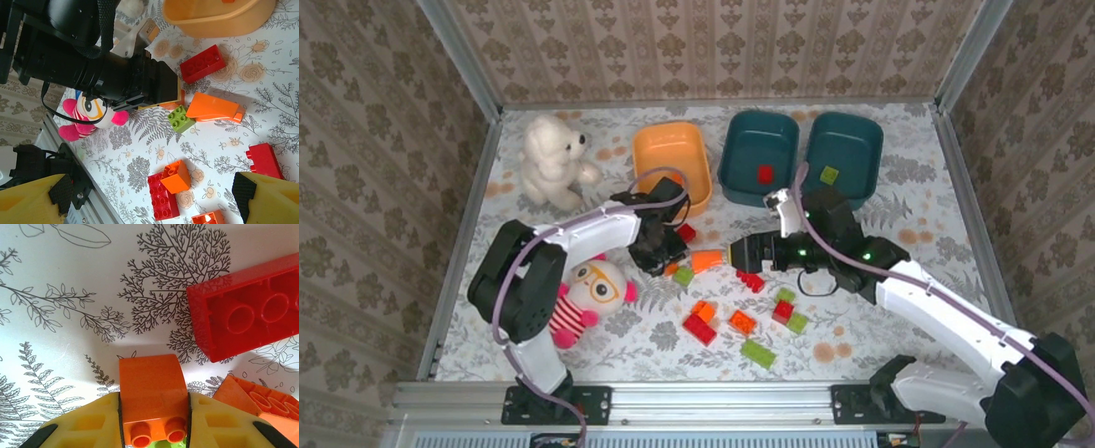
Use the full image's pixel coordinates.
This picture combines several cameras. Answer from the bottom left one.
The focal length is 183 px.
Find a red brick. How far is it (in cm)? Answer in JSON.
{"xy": [247, 308], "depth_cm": 7.4}
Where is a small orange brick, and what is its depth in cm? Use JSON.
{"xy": [152, 385], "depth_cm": 8.8}
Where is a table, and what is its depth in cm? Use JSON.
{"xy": [64, 316], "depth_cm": 8.4}
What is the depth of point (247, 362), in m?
0.12
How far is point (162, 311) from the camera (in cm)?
9.1
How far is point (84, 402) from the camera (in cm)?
10.6
